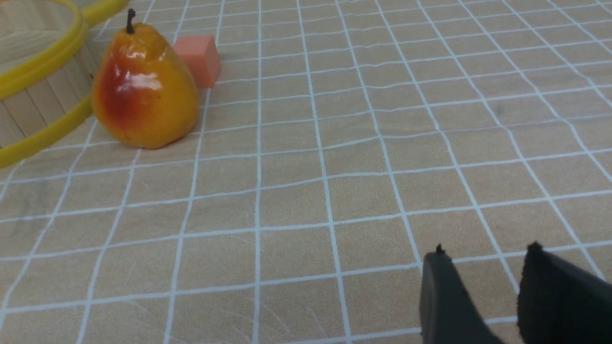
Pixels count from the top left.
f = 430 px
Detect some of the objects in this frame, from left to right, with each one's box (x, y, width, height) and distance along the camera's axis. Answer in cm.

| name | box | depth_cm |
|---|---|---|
| yellow-rimmed wooden basket | [0, 0, 128, 168] | 34.8 |
| pink block | [173, 35, 48, 53] | 39.1 |

